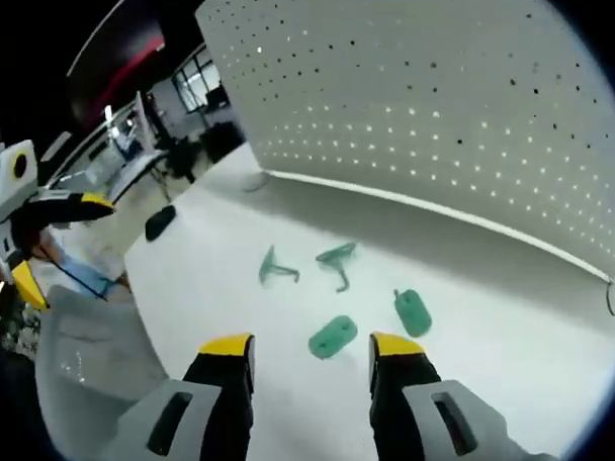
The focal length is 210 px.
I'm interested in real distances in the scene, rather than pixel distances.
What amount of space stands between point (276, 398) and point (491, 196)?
0.974ft

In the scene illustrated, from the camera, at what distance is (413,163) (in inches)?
8.47

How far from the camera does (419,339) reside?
0.486ft

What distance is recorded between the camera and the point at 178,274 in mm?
287

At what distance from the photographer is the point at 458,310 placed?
0.15 metres

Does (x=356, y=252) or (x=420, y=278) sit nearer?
(x=420, y=278)

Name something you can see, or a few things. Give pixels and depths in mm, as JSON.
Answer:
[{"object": "hooks", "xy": [276, 268], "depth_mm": 240}, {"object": "plates", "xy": [335, 338], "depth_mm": 166}]

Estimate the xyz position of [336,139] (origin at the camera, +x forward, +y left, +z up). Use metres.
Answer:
(0.258, -0.037, 0.118)

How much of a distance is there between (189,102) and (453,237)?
6.04m

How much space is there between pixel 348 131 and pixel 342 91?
5.3cm

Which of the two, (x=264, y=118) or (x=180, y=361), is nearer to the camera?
(x=180, y=361)

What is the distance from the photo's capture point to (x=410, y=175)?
0.753 ft

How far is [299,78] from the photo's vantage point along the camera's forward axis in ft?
0.70

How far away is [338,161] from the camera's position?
285 mm

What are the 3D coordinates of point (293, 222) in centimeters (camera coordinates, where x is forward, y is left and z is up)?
(29.3, 1.9, 1.0)

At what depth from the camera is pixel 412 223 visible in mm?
236

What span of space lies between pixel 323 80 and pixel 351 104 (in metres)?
0.04
